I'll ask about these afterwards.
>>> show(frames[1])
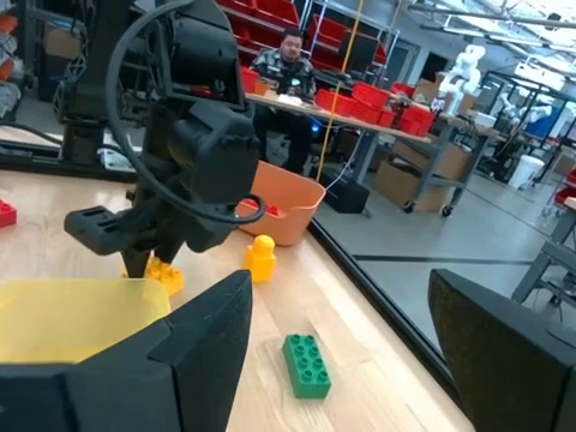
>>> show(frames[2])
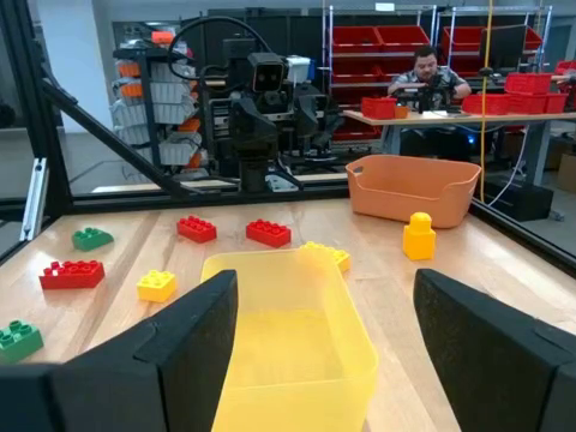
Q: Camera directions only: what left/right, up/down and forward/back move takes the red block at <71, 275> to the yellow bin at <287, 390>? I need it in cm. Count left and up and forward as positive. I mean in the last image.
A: (-25.3, -3.4, -22.4)
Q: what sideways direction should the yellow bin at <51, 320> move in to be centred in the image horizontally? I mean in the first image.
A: right
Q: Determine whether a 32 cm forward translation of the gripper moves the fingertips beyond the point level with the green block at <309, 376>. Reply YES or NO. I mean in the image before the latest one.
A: YES.
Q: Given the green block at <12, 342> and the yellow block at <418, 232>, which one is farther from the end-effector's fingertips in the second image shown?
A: yellow block
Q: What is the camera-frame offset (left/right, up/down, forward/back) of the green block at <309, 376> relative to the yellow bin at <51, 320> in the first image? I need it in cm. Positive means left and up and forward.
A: (-21.0, -6.4, 4.8)
